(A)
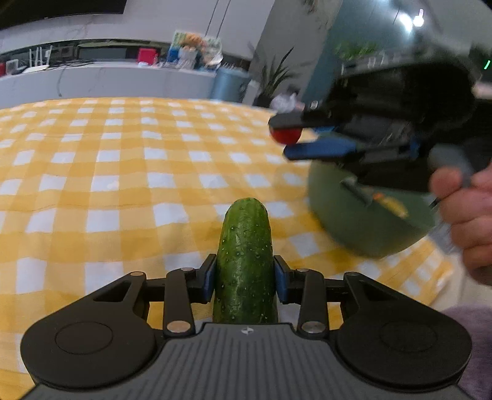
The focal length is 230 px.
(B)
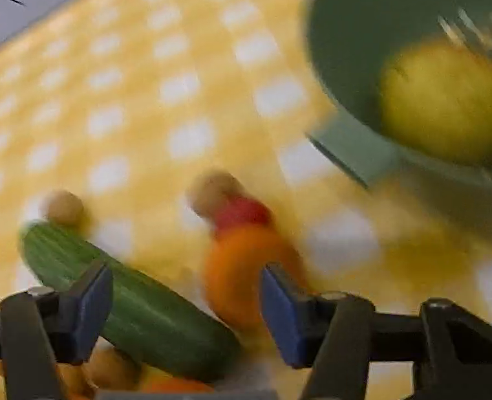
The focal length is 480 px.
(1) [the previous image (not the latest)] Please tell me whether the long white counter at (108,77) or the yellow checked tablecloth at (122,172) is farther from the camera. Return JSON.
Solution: {"result": "long white counter"}
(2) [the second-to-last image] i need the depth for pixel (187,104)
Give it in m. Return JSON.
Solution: {"result_m": 0.468}
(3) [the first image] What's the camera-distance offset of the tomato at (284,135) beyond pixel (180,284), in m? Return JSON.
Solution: {"result_m": 0.086}
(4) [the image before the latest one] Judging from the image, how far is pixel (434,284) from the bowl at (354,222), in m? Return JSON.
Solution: {"result_m": 0.212}
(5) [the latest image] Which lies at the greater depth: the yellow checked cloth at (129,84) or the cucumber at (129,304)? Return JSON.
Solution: {"result": "yellow checked cloth"}
